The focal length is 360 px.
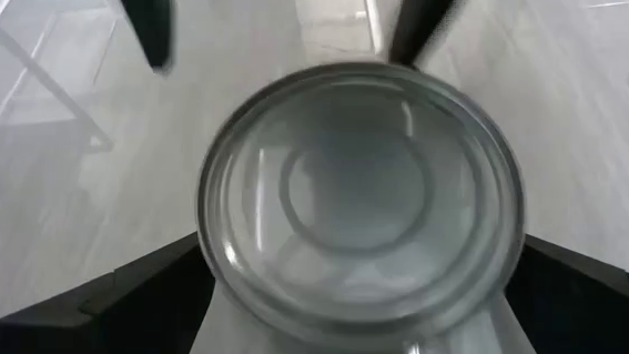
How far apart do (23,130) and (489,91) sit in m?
0.20

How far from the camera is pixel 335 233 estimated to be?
90 mm

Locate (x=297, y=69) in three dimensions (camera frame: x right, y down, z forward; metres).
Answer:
(-0.007, -0.049, 0.163)

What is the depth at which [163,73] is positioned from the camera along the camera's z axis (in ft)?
0.55

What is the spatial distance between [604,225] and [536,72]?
7.1cm

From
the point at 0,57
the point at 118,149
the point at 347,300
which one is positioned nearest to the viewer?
the point at 347,300

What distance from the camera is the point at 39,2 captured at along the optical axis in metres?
0.21

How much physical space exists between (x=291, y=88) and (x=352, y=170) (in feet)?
0.09

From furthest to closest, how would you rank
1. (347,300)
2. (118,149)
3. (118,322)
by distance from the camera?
(118,149), (347,300), (118,322)

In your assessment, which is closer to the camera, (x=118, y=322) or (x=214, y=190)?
(x=118, y=322)

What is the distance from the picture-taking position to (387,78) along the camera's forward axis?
3.86 inches

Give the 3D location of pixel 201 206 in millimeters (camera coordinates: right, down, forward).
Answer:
(-29, 8, 92)

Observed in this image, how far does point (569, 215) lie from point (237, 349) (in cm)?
11.7

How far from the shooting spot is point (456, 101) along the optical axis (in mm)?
94

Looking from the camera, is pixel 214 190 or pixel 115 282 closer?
pixel 115 282

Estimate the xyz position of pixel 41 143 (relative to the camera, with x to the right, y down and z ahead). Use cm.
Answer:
(-11.5, -1.4, 15.4)

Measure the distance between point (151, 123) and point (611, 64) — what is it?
7.84 inches

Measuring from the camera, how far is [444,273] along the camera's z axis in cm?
8.4

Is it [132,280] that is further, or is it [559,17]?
[559,17]

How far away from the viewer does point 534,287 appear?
0.282ft

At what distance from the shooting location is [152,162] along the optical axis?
0.472 ft

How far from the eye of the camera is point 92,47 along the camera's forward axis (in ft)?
0.60
